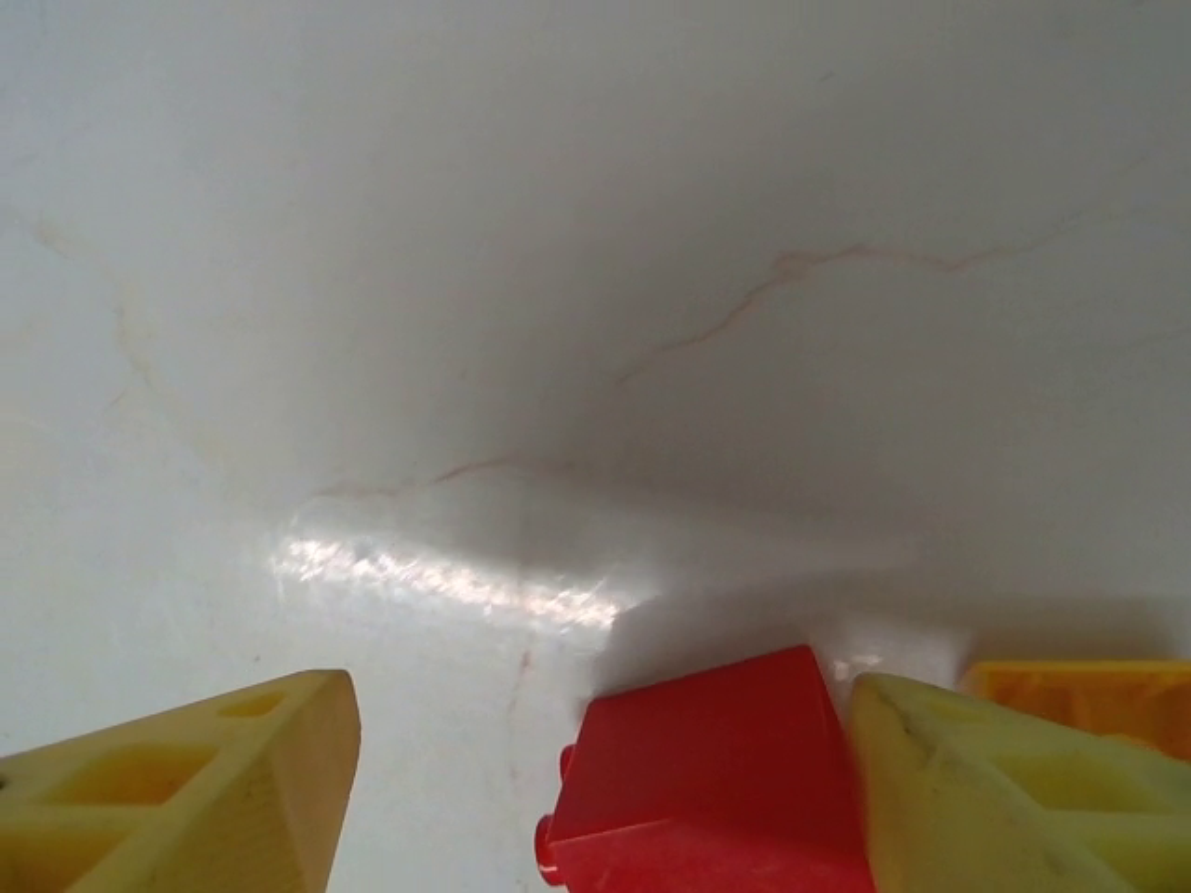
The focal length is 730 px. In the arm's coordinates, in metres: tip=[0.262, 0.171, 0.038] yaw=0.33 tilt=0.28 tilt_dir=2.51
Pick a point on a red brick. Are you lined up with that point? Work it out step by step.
Red brick: at (717, 782)
Going straight down, the gripper lands at: (627, 618)
Offset right in the picture ≈ 0.014 m
Offset up in the picture ≈ -0.011 m
Picture right, in the arm's axes = (cos(yaw), sin(yaw)) = (cos(0.33), sin(0.33)) = (0.946, 0.324)
Picture up, in the arm's axes = (-sin(yaw), cos(yaw)) = (-0.324, 0.946)
Move = offset right × picture right + offset up × picture up = 0.014 × (0.946, 0.324) + (-0.011) × (-0.324, 0.946) = (0.017, -0.006) m
Goal = tip + move = (0.262, 0.171) + (0.017, -0.006) = (0.279, 0.165) m
Length of the move = √(0.017² + (-0.006)²) = 0.018 m
Lined up (within 0.02 m)? 0.018 < 0.02, so yes
